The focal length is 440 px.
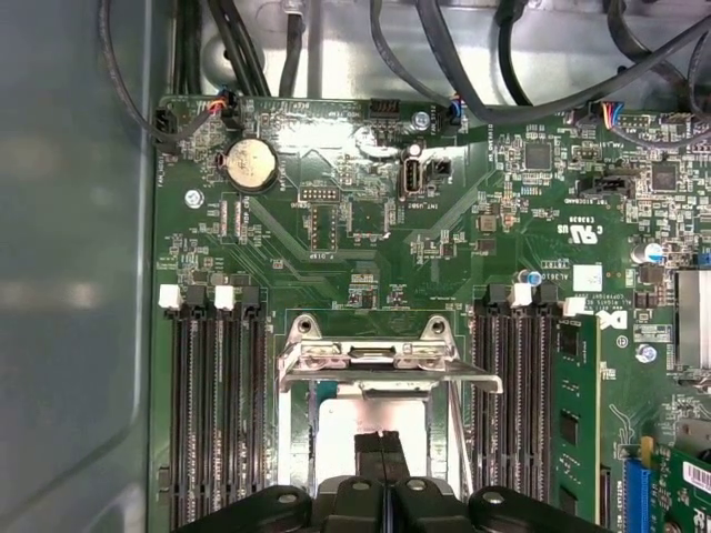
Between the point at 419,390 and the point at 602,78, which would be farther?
the point at 602,78

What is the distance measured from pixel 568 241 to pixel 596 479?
3.71 inches

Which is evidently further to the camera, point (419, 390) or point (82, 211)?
point (419, 390)

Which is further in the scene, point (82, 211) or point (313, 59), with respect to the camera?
point (313, 59)

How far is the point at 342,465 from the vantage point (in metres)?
0.17

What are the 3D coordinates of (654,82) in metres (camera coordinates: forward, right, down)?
(0.205, 0.142, -0.089)

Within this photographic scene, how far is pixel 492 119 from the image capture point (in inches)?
6.94

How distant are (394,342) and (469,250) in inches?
1.99

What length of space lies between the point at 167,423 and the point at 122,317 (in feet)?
0.16

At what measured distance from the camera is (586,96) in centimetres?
18.2

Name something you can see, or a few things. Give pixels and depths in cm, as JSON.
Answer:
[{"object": "green motherboard", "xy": [334, 233], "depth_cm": 18.5}, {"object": "green memory stick", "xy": [574, 412], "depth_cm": 16.8}]

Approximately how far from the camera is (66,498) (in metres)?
0.13

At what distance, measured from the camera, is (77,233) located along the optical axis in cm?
13.2

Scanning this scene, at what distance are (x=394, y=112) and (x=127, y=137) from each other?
0.345ft

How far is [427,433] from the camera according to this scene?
0.18 m

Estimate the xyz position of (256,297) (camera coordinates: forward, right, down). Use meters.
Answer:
(0.167, -0.037, 0.010)

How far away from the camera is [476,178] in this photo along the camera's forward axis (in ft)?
0.62

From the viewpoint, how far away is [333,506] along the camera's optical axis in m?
0.10
